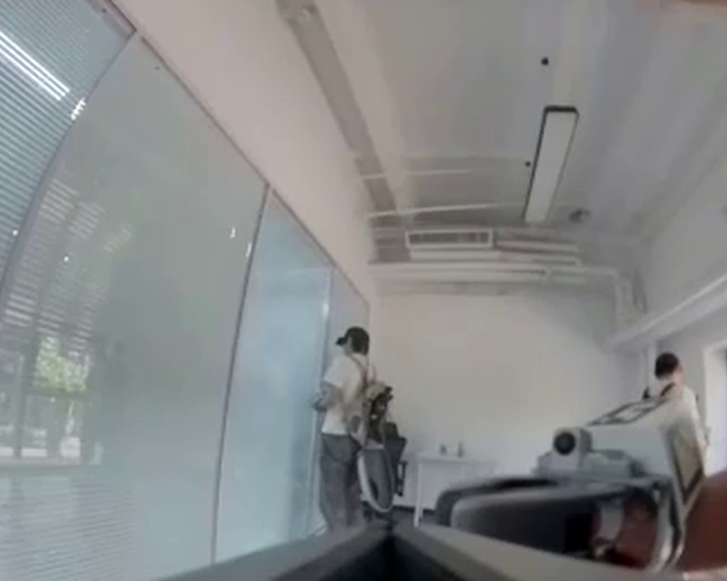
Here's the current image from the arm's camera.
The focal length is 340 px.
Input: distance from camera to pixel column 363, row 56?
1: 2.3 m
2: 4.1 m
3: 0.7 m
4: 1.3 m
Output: 1: 2.3 m
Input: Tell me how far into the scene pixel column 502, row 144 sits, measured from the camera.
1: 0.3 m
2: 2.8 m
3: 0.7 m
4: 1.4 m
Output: 2: 2.8 m
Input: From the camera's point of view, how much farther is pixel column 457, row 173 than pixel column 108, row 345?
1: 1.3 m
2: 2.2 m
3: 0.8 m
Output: 2: 2.2 m
